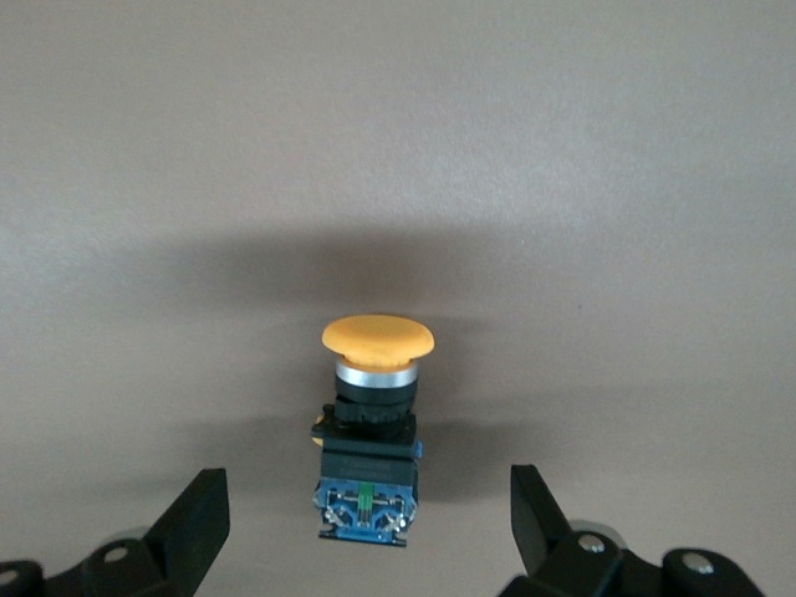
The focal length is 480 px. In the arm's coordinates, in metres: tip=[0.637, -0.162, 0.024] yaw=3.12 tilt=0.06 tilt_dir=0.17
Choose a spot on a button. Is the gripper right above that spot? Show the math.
Button: pixel (373, 409)
Going straight down, the gripper lands at: (371, 467)
Error right in the image ≈ 0.001 m
Error up in the image ≈ 0.020 m
Image right, in the arm's axes = (cos(yaw), sin(yaw)) = (cos(3.12), sin(3.12)) = (-1.000, 0.022)
Image up, in the arm's axes = (-sin(yaw), cos(yaw)) = (-0.022, -1.000)
Move = error right × image right + error up × image up = 0.001 × (-1.000, 0.022) + 0.020 × (-0.022, -1.000) = (-0.001, -0.020) m
Goal = tip + move = (0.637, -0.162) + (-0.001, -0.020) = (0.636, -0.182) m
Distance to move = √((-0.001)² + (-0.020)²) = 0.02002 m
Lined up (within 0.02 m)? 0.02002 ≥ 0.02, so no
